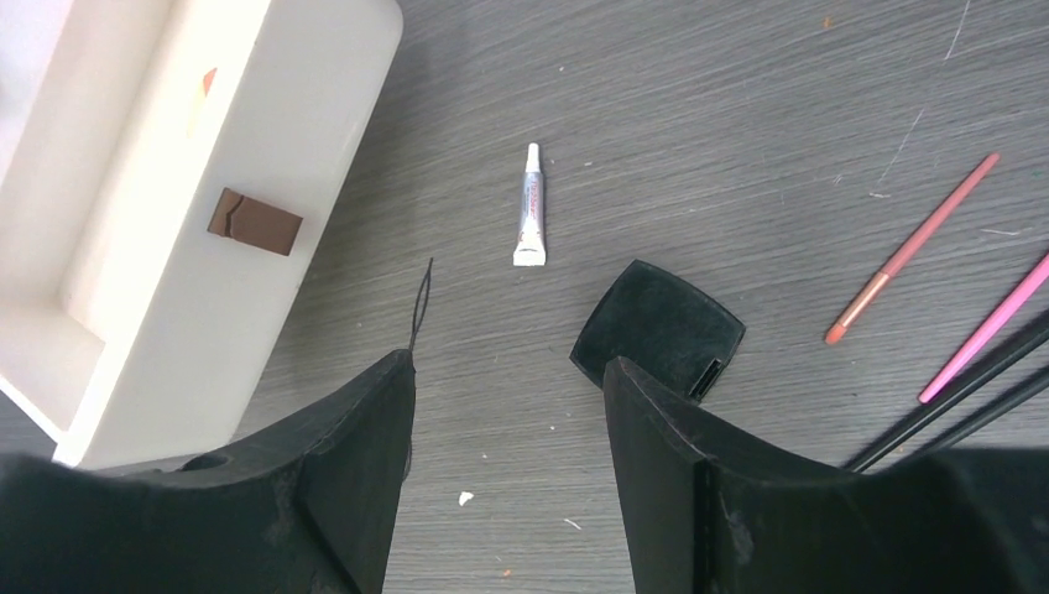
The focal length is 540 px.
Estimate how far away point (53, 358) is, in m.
0.278
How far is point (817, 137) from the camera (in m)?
0.259
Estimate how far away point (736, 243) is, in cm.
26.8
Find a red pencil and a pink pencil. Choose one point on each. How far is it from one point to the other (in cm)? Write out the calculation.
Red pencil: pixel (941, 213), depth ≈ 23.1 cm
Pink pencil: pixel (1021, 293), depth ≈ 21.7 cm
Gap in the image plane ≈ 4.1 cm
Depth gap = 23.1 - 21.7 = 1.4 cm
Distance = √(gap in the image plane² + depth gap²) = √(4.1² + 1.4²) = 4.3 cm
